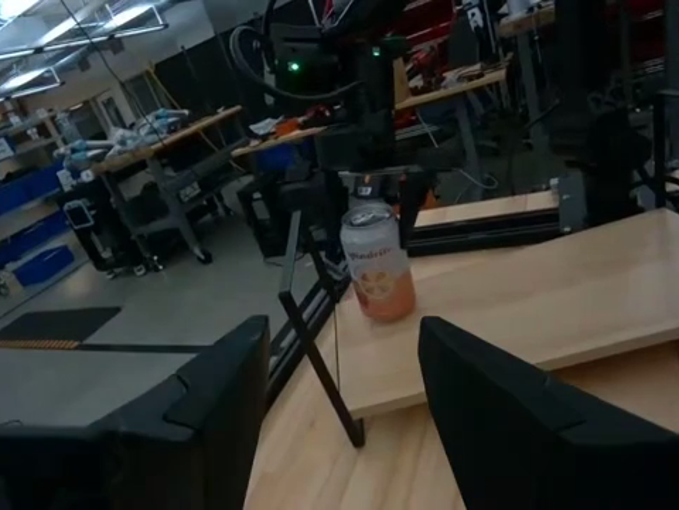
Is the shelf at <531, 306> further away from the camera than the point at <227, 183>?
no
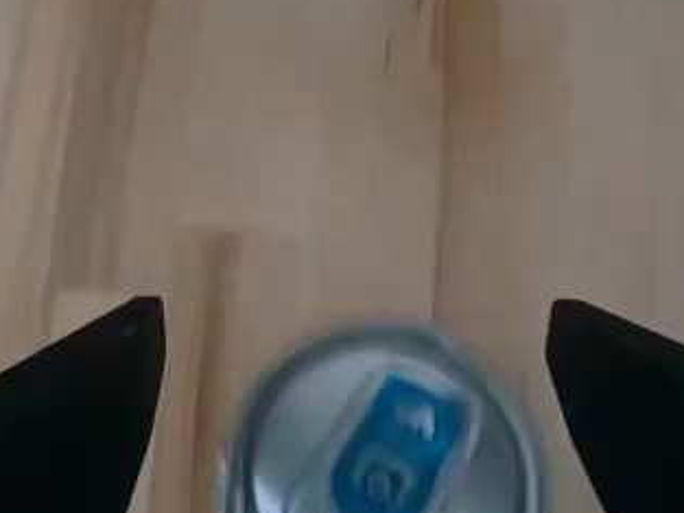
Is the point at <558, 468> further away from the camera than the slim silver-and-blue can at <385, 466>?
yes
